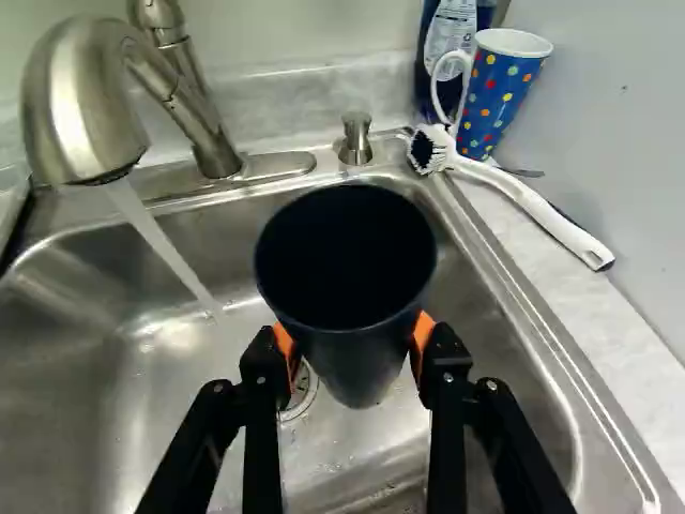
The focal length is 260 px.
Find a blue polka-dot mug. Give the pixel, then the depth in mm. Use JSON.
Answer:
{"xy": [500, 94], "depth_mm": 300}

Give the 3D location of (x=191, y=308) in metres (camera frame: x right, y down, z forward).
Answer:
(-0.286, 0.071, 0.446)

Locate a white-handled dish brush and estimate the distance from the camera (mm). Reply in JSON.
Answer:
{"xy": [534, 213], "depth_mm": 319}

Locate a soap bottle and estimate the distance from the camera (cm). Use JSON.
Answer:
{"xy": [447, 48], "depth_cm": 33.0}

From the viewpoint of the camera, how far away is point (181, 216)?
33.9cm

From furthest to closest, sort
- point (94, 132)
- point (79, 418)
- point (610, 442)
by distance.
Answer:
1. point (79, 418)
2. point (610, 442)
3. point (94, 132)

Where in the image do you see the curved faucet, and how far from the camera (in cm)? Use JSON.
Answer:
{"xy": [87, 112], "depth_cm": 10.8}

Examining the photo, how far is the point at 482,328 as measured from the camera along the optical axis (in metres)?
0.30

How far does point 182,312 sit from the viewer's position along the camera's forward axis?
1.457ft

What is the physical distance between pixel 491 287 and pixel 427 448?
0.25 metres

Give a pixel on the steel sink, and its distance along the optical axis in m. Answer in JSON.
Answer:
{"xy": [512, 361], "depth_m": 0.261}

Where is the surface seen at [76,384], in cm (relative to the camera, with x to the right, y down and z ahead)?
(-36.8, 15.5, 32.7)

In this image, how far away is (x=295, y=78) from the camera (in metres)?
0.36

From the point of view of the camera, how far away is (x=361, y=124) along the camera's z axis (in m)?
0.34

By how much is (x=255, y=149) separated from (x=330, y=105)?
13.8cm

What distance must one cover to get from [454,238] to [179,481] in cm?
31.8

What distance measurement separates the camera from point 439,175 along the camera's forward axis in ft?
1.22

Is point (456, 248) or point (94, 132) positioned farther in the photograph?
point (456, 248)

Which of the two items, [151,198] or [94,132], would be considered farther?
[151,198]

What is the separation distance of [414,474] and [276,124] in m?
0.54

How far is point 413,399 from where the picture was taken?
395 mm

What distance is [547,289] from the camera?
27.4 centimetres
